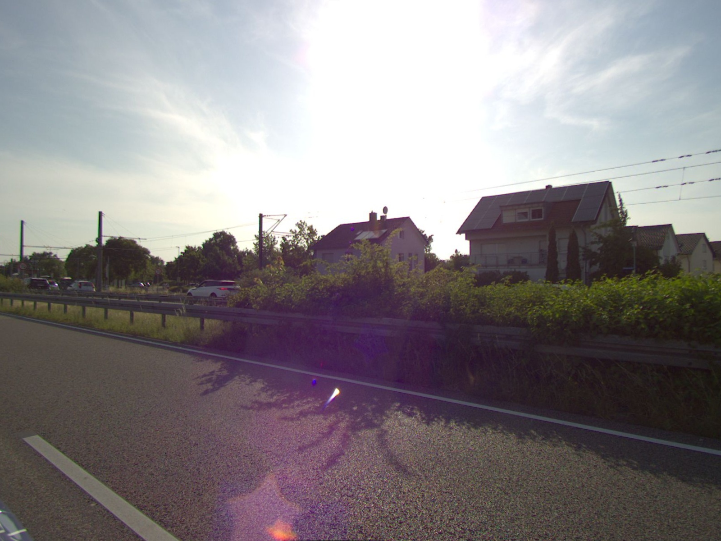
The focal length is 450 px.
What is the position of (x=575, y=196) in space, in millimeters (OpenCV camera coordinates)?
(19098, -6370, 41146)

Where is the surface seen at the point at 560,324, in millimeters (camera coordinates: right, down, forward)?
(2411, 634, 5560)

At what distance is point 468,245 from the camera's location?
147 feet

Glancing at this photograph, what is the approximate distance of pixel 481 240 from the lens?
44.0 metres

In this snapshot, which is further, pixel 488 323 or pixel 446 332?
pixel 446 332

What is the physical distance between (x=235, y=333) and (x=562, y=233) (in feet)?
116

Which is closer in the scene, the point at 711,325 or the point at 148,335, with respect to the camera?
the point at 711,325

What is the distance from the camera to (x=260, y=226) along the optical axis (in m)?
35.8

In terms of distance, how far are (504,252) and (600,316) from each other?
39.0 m

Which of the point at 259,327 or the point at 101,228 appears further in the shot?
the point at 101,228

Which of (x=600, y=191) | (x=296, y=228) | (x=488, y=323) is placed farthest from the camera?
(x=296, y=228)

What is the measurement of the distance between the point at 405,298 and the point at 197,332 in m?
6.06

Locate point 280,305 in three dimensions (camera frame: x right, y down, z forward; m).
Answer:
(-1.59, 0.68, 8.83)

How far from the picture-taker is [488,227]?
42.4 m

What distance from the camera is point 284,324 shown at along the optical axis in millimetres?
8578

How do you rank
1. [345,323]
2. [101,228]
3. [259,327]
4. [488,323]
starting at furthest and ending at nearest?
[101,228] > [259,327] > [345,323] > [488,323]

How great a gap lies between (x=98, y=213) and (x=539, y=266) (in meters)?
50.7

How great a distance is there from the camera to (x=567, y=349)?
557 cm

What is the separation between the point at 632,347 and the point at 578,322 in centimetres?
58

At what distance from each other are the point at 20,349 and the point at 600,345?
10.8 m

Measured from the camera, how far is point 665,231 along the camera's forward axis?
218 ft

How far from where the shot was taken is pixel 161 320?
12.4 m

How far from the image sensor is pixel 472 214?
4583 cm
